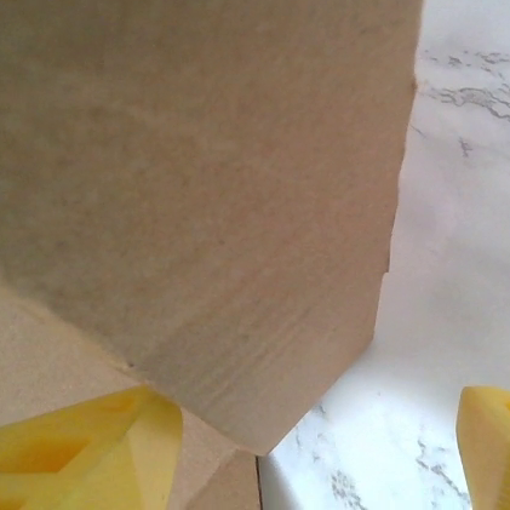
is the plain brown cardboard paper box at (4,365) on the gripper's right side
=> No
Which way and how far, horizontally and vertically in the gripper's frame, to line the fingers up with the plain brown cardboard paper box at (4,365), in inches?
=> 5.2 inches to the left, then 2.5 inches down
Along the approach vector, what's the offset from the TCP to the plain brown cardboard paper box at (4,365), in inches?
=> Approx. 3.3 inches
